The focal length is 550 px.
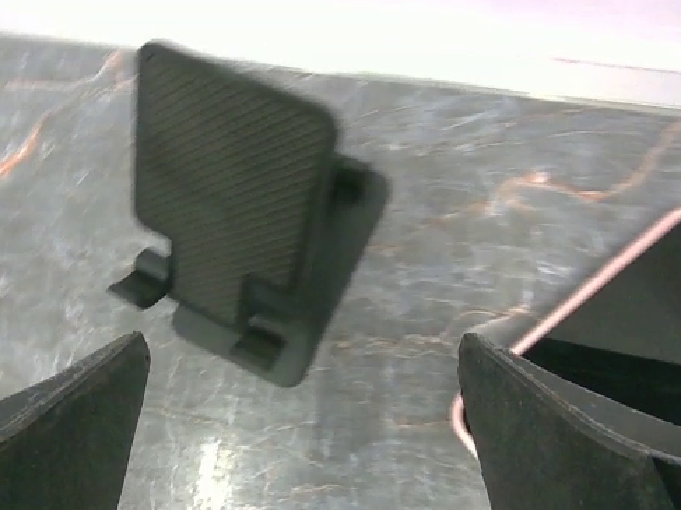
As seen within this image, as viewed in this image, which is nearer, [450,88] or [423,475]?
[423,475]

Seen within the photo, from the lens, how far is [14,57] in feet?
1.055

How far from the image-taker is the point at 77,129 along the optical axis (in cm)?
30.4

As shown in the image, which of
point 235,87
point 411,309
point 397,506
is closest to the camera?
point 235,87

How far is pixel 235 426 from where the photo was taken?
0.830 ft

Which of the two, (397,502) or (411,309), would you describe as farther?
(411,309)

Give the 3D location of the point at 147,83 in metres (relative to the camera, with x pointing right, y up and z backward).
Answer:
(-0.059, 0.052, -0.164)

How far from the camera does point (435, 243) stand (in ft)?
0.885

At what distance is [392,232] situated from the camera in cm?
27.3

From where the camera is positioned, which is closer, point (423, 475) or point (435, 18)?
point (423, 475)

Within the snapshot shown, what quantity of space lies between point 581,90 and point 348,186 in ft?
0.428

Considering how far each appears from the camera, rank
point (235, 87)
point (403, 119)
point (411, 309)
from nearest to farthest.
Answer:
point (235, 87)
point (411, 309)
point (403, 119)

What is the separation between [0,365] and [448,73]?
282mm

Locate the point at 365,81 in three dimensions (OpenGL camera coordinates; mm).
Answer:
(13, 93, -298)

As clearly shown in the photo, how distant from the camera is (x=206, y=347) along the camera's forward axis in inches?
10.34

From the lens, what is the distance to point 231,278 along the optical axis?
19.2 cm

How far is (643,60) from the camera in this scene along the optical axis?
0.971ft

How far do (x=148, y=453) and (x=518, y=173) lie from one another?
0.738 ft

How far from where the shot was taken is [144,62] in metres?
0.161

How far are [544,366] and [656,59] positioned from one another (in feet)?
0.579

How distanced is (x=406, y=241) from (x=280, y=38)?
5.60 inches

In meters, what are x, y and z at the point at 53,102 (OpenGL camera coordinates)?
(-0.167, 0.089, -0.310)

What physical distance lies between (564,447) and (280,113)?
11.1cm
